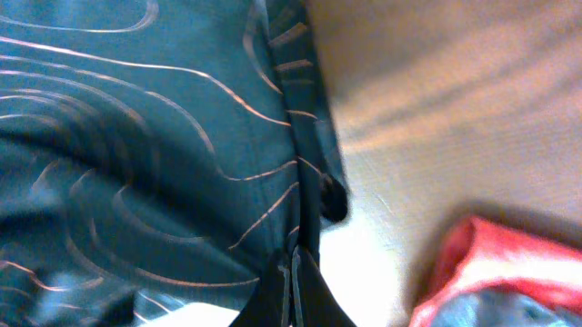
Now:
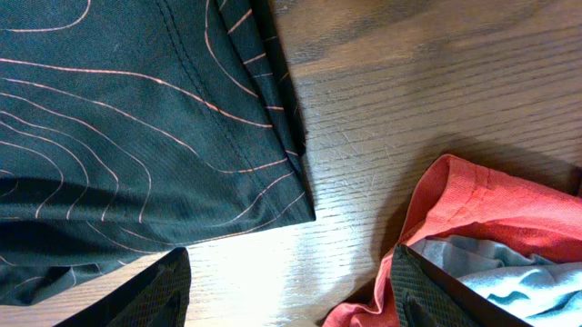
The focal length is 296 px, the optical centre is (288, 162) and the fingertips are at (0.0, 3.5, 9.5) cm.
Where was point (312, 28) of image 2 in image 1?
[358, 117]
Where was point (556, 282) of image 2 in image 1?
out of view
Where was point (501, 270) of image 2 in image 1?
[530, 321]
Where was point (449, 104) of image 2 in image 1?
[470, 171]
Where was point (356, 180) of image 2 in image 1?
[390, 237]
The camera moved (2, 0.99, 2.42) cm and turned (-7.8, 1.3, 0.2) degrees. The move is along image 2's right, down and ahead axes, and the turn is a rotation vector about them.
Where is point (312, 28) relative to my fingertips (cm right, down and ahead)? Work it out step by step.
In image 1: (358, 117)
Lens distortion: small
With the camera's turn undone = (358, 117) rotated by (7.8, -1.3, -0.2) degrees = (353, 75)
Shift in y = 75 - 28 = 47 px
Pixels from centre = 75 - 162 = -87 px
Depth = (focal length · move down - pixels from centre · move ahead) / shift = (296 · 0.99 - (-87) · 2.42) / 47 = (293.04 - (-210.54)) / 47 = 503.58 / 47 = 10.7 cm
Right of the camera = (x - centre x) · depth / focal length = (312 - 288) · 10.7 / 296 = 0.9 cm
Down from the camera = (y - centre y) · depth / focal length = (28 - 162) · 10.7 / 296 = -4.8 cm
From the fingertips = (right, down, depth) - fingertips = (0.9, -4.8, 10.7) - (0.0, 3.5, 9.5) = (0.9, -8.3, 1.2) cm
Between the fingers? no
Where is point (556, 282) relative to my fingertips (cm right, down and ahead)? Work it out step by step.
In image 1: out of view, so can't triangulate
Depth by eye ≈ 14.8 cm
Right of the camera ≈ 13.6 cm
Down from the camera ≈ 6.1 cm
From the fingertips = (right, down, depth) - fingertips = (13.6, 6.1, 14.8) - (0.0, 3.5, 9.5) = (13.6, 2.6, 5.3) cm
Between the fingers? no
